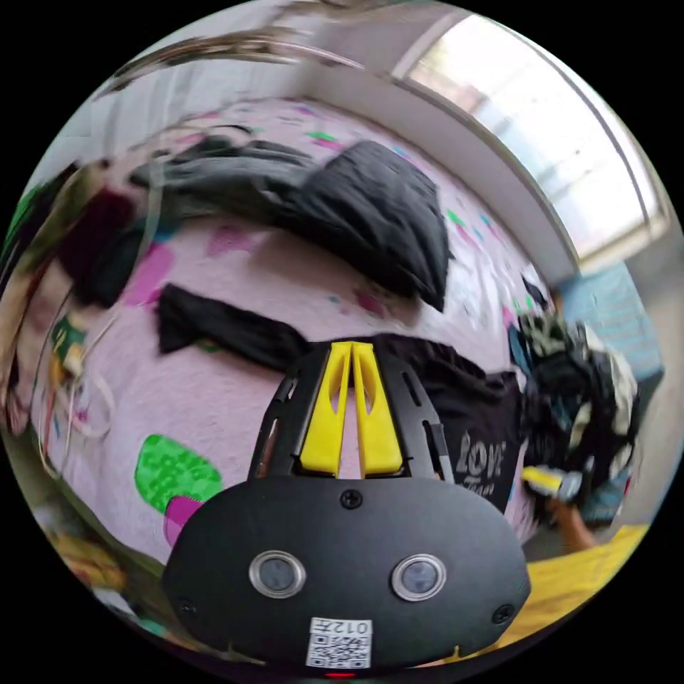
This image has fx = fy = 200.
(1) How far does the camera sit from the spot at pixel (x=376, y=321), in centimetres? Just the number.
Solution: 40.6
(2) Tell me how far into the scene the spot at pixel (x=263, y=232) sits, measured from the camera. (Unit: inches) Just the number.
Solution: 14.3
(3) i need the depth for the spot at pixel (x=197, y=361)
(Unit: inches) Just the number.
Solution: 10.3
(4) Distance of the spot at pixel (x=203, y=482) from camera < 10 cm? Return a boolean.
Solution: False
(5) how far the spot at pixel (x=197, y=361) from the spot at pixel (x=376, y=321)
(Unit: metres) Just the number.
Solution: 0.336
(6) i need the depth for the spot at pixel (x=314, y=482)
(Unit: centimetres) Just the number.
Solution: 5.1
